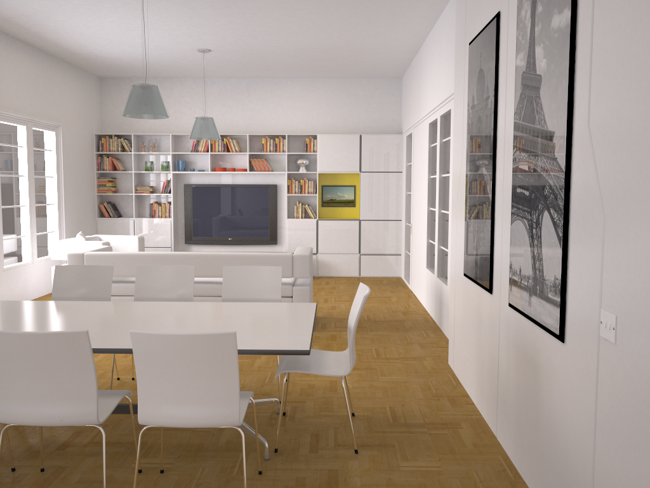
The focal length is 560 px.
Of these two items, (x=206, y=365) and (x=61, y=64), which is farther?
(x=61, y=64)

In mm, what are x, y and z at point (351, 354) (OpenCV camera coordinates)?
(160, 725, 3328)

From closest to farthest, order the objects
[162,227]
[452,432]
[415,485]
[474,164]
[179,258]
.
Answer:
1. [415,485]
2. [452,432]
3. [474,164]
4. [179,258]
5. [162,227]

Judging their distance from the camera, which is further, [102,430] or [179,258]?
[179,258]

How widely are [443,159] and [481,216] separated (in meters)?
2.65

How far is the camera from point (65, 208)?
8.72m

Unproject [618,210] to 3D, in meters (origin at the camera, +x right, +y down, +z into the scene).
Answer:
(1.06, -0.08, 2.03)

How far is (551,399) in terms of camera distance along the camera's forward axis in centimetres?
265

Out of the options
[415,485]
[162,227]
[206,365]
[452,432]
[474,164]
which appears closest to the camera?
[206,365]

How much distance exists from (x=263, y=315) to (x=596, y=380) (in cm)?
210

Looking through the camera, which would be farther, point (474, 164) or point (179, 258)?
point (179, 258)

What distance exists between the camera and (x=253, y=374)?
4710 millimetres

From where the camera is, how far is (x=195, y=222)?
33.0ft

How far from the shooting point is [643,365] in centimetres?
186

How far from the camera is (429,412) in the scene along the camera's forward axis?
3935 mm

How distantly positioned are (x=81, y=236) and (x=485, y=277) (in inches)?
229

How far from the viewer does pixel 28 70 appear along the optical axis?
7657 millimetres

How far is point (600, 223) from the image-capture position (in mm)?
2170

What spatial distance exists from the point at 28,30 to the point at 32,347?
19.5 ft

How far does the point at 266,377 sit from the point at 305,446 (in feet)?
4.21

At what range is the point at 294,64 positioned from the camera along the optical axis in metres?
8.91

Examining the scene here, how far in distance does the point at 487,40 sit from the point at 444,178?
2.69 meters

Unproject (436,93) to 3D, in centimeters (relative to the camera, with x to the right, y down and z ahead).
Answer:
(131, -163, 660)
